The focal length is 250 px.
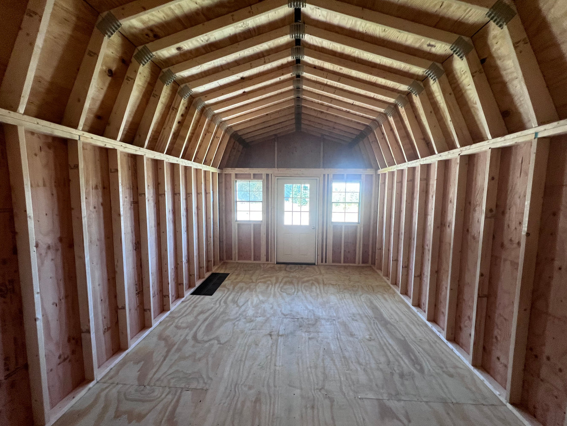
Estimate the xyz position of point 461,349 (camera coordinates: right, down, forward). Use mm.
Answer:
(1876, 1431, 2588)

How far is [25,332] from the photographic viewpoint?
161 centimetres

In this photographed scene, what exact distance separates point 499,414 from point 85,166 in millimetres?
3871

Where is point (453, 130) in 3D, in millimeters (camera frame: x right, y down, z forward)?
(1741, -835, 2557)

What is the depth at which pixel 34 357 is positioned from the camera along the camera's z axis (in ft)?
5.32

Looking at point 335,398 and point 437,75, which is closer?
point 335,398

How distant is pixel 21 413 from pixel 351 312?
10.6 feet

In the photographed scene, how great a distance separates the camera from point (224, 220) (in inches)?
231

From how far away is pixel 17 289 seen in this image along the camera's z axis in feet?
5.27

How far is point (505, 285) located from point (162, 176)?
12.4 ft

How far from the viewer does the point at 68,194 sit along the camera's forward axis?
6.63 ft

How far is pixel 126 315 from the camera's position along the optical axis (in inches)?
100

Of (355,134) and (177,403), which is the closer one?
(177,403)

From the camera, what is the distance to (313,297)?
3.97m

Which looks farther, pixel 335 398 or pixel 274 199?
pixel 274 199

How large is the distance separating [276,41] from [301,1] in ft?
2.22

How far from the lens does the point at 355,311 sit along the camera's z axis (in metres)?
3.50

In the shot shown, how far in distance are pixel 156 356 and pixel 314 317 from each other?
190cm

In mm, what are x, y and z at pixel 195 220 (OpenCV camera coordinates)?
(-1549, 136, 4419)

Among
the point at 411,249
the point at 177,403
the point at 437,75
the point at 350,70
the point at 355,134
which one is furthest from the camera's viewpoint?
the point at 355,134

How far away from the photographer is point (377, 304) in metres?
3.70

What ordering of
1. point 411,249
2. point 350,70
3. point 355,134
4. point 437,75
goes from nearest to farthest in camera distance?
point 437,75 → point 350,70 → point 411,249 → point 355,134

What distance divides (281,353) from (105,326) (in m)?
1.74
